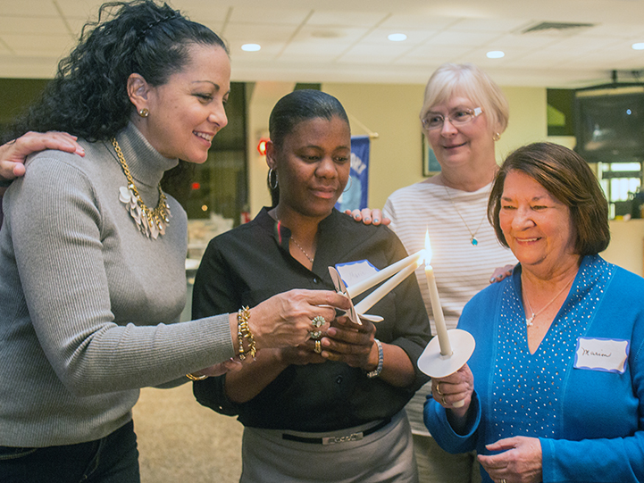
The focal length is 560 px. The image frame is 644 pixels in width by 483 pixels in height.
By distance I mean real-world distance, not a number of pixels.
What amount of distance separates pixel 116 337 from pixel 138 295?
24 cm

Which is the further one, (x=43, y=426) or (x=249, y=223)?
(x=249, y=223)

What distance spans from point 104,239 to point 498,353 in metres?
1.01

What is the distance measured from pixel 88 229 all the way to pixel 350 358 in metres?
0.63

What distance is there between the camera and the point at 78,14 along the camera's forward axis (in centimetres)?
550

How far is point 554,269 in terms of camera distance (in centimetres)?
145

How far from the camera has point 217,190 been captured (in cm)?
914

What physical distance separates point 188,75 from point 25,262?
552 millimetres

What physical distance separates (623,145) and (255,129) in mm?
5682

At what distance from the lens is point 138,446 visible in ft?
13.9

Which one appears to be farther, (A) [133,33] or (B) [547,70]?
(B) [547,70]

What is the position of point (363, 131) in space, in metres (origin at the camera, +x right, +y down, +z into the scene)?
(0.68, -1.78, 9.05)

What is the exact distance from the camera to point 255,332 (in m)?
1.08

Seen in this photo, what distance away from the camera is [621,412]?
4.16ft

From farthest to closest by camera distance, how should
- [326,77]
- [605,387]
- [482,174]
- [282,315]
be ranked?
[326,77] > [482,174] > [605,387] > [282,315]

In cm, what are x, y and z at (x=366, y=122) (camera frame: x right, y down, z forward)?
(72, -191, 896)

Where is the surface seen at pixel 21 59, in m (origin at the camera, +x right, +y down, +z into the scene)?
(-3.80, -2.31, 7.09)

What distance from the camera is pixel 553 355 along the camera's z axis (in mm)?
1361

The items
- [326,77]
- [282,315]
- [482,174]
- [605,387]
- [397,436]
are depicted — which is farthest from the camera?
[326,77]

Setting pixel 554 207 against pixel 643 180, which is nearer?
pixel 554 207

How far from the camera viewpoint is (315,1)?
514 cm

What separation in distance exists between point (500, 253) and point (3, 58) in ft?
23.8

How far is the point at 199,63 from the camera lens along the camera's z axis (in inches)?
52.1
